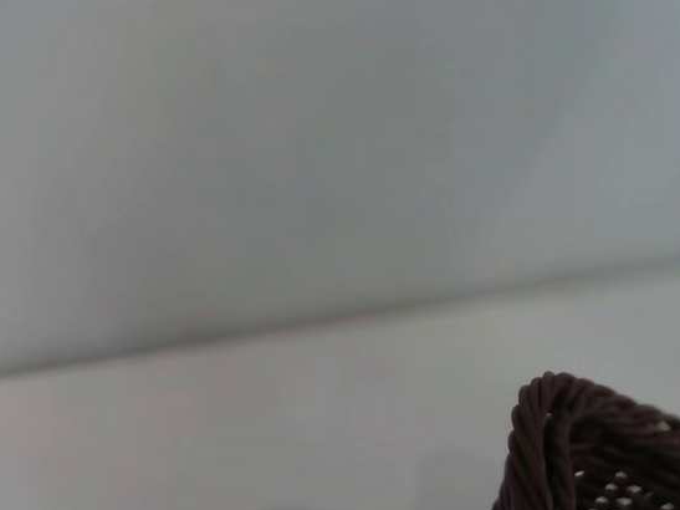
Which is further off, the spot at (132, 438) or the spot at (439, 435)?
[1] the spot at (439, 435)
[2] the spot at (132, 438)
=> 1
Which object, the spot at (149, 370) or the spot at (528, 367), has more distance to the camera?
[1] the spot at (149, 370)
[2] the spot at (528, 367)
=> 2
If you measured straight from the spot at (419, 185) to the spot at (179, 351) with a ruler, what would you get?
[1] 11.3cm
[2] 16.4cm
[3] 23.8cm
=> 2
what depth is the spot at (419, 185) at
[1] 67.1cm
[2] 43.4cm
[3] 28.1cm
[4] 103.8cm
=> 2
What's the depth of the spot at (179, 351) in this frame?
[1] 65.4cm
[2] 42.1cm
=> 2
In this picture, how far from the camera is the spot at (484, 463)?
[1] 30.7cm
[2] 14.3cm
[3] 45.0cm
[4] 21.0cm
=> 3
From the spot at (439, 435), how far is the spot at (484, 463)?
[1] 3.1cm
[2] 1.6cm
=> 1
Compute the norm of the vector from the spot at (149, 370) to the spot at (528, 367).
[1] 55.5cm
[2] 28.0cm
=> 2
